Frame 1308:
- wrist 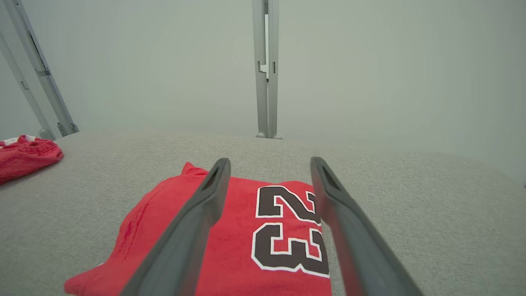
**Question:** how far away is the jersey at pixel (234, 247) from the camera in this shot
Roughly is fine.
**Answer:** 0.19 meters

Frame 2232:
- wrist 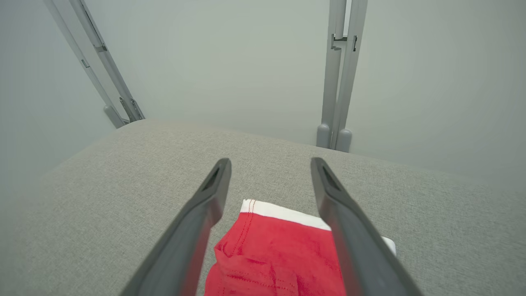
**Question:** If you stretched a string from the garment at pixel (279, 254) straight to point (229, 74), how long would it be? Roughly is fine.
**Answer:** 0.65 meters

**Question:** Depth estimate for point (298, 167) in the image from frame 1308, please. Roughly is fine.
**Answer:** 0.35 meters

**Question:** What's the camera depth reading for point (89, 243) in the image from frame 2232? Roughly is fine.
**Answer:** 0.27 meters

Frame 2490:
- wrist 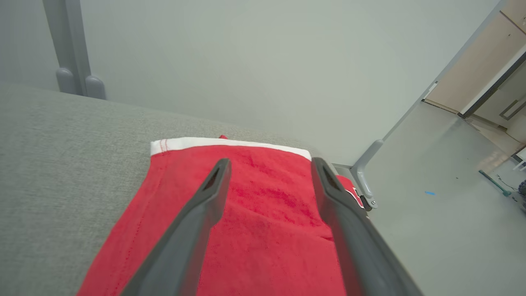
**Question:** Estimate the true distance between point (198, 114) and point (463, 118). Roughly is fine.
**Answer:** 3.85 meters

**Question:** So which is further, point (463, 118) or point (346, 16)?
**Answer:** point (463, 118)

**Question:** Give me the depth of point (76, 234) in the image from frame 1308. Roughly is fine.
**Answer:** 0.24 meters

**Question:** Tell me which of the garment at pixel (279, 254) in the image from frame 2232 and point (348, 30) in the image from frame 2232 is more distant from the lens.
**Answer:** point (348, 30) in the image from frame 2232

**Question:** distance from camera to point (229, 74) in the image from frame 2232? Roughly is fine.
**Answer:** 0.71 meters

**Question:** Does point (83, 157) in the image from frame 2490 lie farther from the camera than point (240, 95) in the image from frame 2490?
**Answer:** no

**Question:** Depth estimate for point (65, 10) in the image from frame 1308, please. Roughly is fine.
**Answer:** 0.75 meters

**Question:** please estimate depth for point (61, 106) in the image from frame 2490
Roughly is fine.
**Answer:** 0.23 meters

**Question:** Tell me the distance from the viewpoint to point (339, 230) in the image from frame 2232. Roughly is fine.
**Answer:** 0.07 meters

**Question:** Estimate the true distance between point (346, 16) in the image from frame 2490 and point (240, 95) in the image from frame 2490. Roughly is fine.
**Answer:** 0.33 meters

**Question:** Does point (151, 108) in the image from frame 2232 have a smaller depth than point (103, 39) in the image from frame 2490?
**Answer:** no

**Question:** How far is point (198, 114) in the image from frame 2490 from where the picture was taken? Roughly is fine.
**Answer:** 0.61 meters

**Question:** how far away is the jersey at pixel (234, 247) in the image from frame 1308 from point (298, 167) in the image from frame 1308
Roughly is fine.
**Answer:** 0.20 meters

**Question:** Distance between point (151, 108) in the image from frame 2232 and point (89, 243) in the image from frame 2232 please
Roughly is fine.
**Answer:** 0.94 meters

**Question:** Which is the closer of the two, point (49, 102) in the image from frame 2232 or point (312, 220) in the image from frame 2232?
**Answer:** point (312, 220) in the image from frame 2232

